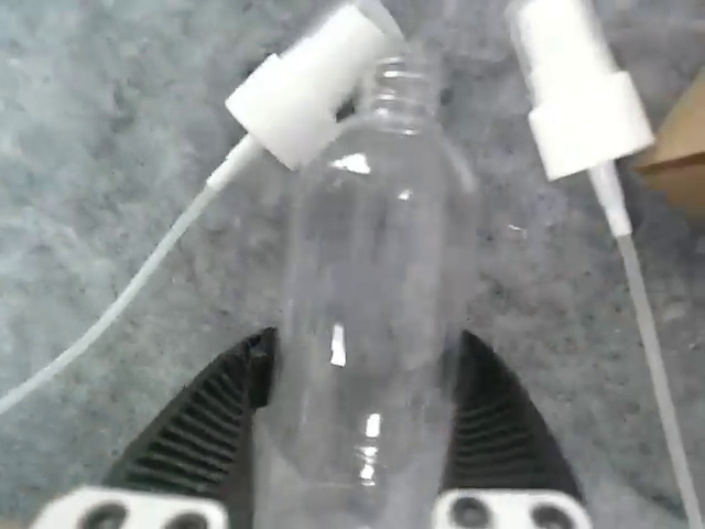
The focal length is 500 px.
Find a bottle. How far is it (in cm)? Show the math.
Position in the image: (354, 429)
Opposite edges: (285, 281), (464, 304)
Size in the image = √((464 − 285)² + (304 − 281)²) = 180 px
Actual size ≈ 4.8 cm
Distance = focal length × actual size ÷ size in the image = 500 × 4.8 ÷ 180 = 13.3 cm
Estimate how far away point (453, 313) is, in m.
0.132
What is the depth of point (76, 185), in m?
0.143
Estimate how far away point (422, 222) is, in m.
0.124
